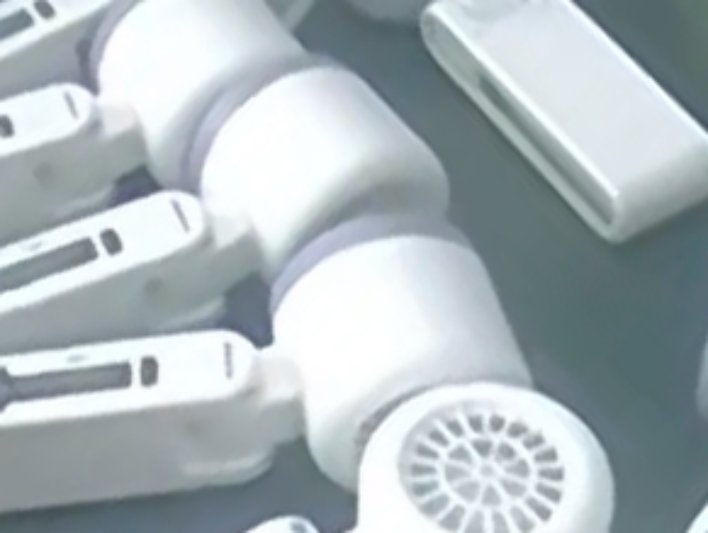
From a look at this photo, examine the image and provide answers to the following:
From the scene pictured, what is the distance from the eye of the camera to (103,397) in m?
0.454

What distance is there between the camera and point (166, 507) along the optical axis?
0.474 m

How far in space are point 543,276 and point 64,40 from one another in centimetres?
16.1

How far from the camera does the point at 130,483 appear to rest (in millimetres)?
471

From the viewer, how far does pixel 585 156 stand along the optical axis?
532 millimetres

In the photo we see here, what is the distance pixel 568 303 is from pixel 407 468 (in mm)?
131

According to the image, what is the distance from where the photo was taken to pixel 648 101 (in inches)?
21.95

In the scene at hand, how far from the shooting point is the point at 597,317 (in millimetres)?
531

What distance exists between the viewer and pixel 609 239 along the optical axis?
540mm

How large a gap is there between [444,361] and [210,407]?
6.1cm

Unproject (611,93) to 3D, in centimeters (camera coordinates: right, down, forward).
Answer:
(7.7, -5.2, 55.7)

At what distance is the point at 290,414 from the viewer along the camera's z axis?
18.23 inches

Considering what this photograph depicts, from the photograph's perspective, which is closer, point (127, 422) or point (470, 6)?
point (127, 422)

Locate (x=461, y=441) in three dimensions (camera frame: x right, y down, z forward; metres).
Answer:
(0.025, 0.041, 0.428)

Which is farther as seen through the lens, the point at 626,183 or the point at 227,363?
the point at 626,183

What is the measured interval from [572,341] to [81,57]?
0.168 meters

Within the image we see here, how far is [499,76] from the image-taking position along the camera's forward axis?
0.568 metres

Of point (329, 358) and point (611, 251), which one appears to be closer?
point (329, 358)

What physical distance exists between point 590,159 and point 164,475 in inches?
6.14

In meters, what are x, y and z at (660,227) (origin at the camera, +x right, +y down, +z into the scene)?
(0.088, -0.011, 0.535)
